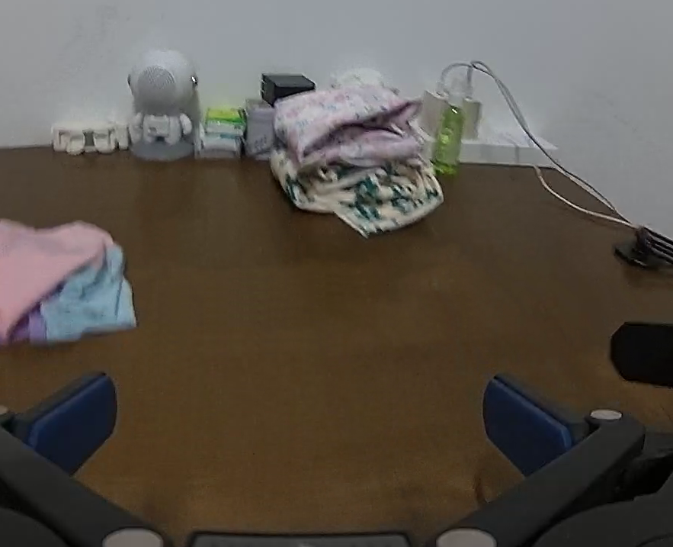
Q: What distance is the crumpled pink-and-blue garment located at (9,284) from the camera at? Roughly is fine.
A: 34 centimetres
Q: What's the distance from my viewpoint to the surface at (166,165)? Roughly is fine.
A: 65 centimetres
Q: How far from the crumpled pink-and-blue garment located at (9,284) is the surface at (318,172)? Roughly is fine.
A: 31 centimetres
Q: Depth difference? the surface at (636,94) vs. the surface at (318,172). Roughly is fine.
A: 28 centimetres
